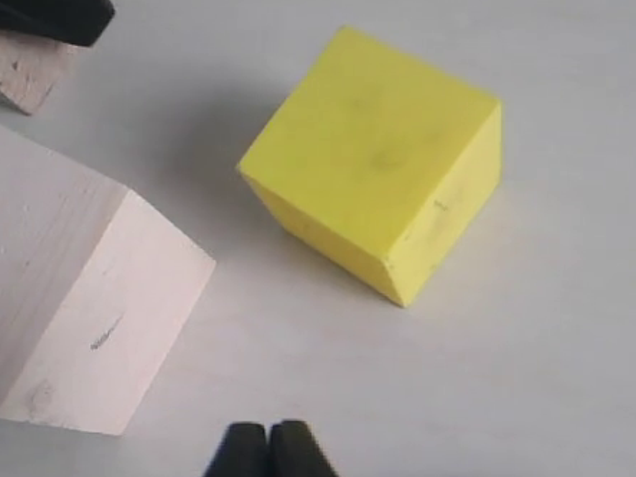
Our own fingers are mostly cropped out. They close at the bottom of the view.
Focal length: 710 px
Input: What's the hand-relative offset to the yellow cube at (x=373, y=163)?
A) right 0.035 metres / down 0.031 metres / forward 0.114 metres B) left 0.035 metres / down 0.031 metres / forward 0.114 metres C) left 0.035 metres / up 0.031 metres / forward 0.114 metres D) right 0.035 metres / up 0.031 metres / forward 0.114 metres
Output: D
Input: how far till the fingertips are even with the large pale wooden cube at (x=20, y=273)
A) 0.110 metres B) 0.160 metres C) 0.075 metres
Output: A
Input: Do I correct left or right to get aligned with the large pale wooden cube at (x=20, y=273)?
A) right B) left
Output: B
